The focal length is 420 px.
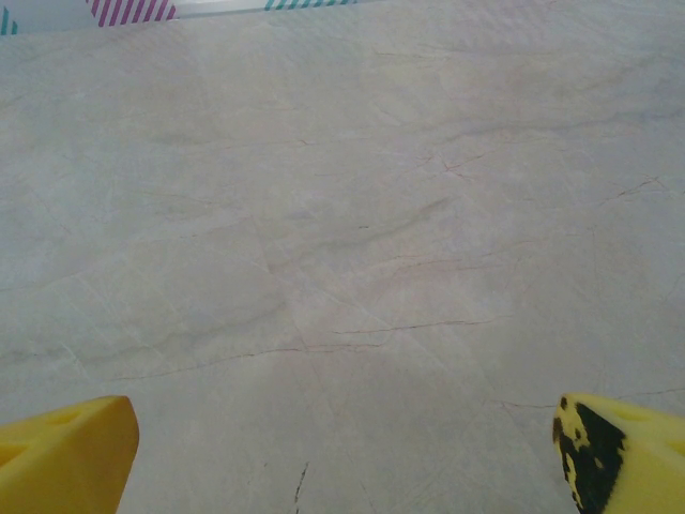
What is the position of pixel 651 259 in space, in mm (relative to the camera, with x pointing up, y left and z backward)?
(-1, -134, -177)

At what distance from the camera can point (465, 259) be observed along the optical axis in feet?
0.62

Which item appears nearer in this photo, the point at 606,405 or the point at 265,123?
the point at 606,405

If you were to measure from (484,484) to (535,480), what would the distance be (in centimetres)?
1.6

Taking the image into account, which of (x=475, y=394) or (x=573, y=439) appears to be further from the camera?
(x=475, y=394)

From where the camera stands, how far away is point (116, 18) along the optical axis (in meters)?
0.41

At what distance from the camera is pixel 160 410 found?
0.16 metres

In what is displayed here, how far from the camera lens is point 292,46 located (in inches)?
13.16

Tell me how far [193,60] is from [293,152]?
162 mm

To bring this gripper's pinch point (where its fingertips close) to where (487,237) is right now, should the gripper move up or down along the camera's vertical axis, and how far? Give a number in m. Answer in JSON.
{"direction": "up", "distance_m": 0.045}

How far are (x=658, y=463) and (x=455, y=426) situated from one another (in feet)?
0.28

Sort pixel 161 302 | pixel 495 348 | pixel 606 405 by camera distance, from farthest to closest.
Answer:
pixel 161 302 → pixel 495 348 → pixel 606 405

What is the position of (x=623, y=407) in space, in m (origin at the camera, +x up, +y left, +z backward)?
(-0.029, -0.056, -0.082)

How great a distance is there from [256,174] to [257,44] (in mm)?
164

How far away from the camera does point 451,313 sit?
0.17 m

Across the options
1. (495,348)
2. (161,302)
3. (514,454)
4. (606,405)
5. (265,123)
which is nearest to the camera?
(606,405)

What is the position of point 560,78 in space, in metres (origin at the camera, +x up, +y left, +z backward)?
(0.114, -0.141, -0.264)

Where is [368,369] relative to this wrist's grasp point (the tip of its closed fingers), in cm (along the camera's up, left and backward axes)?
(-0.8, -1.1, -7.0)

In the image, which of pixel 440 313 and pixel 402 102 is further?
pixel 402 102

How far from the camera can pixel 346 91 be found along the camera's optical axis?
28.4 cm

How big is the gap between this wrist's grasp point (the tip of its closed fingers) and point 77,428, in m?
0.05

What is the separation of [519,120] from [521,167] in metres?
0.04

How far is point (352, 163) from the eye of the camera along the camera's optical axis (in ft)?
0.78

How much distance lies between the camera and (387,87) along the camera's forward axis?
282 mm

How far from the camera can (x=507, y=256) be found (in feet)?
0.61

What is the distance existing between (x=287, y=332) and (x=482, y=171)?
132mm

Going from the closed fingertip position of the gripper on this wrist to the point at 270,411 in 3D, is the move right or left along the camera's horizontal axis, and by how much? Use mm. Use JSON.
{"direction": "left", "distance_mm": 27}
